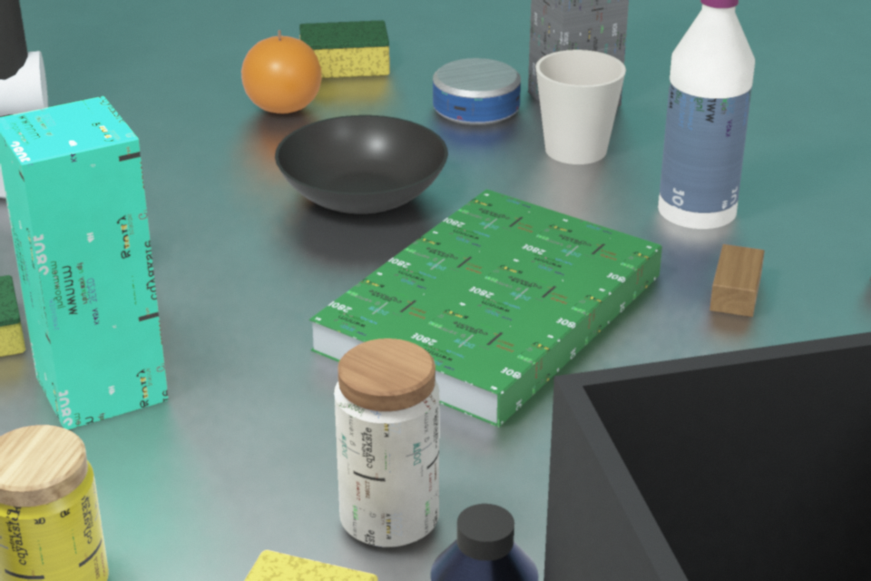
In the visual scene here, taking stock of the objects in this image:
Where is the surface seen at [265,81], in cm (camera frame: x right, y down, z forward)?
(-16.0, -19.7, 143.5)

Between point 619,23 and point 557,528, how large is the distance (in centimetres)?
78.3

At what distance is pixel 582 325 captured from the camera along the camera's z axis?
112.7cm

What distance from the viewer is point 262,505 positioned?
98.9cm

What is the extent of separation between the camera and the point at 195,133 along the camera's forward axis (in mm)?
1441

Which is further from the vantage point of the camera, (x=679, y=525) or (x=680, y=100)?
(x=680, y=100)

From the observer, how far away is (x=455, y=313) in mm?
1129

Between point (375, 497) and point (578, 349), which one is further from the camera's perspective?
point (578, 349)

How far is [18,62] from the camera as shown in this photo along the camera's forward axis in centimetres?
128.3

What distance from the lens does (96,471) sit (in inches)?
40.07

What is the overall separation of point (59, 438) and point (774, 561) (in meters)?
0.409

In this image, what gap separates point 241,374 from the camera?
111.2 cm

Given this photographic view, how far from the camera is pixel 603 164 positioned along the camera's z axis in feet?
4.558

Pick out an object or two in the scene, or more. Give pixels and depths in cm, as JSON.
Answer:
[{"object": "box", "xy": [84, 259], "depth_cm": 99.7}, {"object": "can", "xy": [476, 91], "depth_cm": 143.9}]

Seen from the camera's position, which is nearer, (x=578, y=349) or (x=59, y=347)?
(x=59, y=347)

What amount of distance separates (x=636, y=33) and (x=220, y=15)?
1.496 ft

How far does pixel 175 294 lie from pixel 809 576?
0.572m

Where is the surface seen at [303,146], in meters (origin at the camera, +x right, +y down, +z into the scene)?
(-0.117, -0.128, 1.359)
